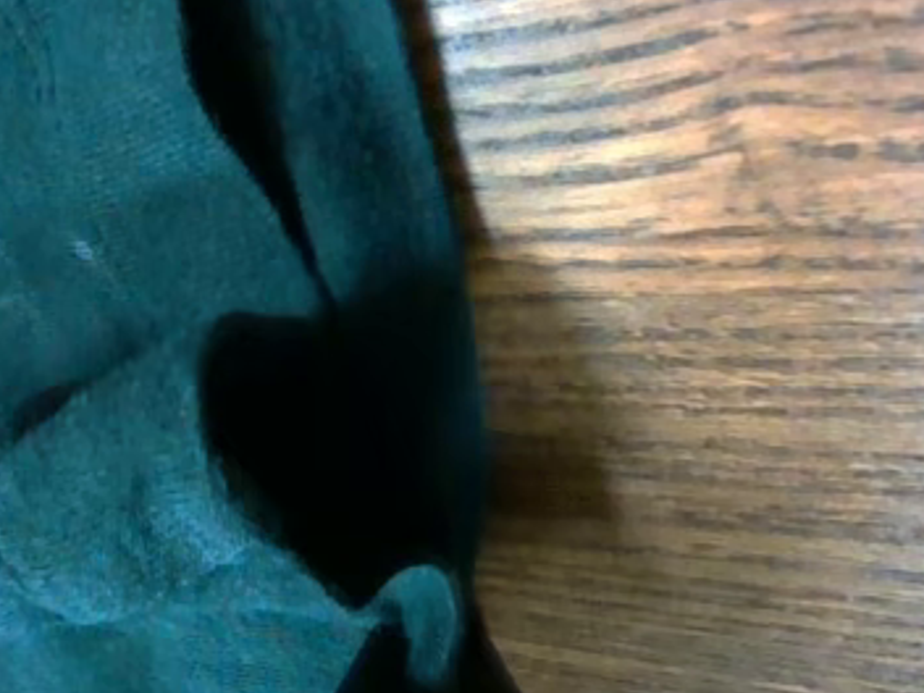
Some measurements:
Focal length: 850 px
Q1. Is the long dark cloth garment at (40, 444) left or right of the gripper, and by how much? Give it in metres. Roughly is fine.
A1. left 0.04 metres

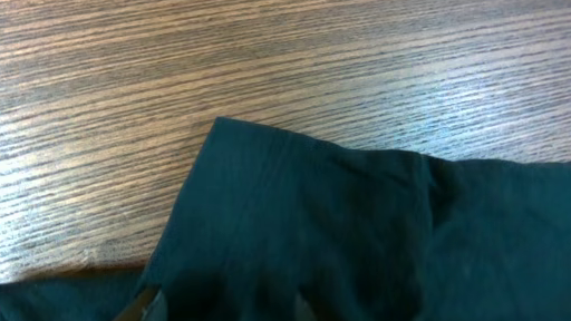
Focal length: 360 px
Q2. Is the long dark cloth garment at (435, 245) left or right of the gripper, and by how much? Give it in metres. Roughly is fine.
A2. right 0.08 metres

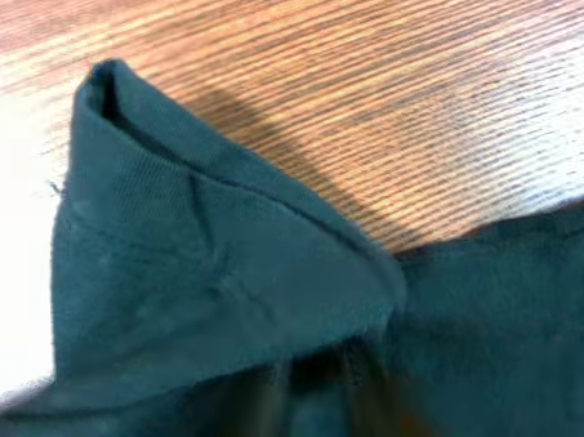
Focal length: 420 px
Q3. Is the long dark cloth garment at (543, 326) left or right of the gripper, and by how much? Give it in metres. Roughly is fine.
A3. right 0.06 metres

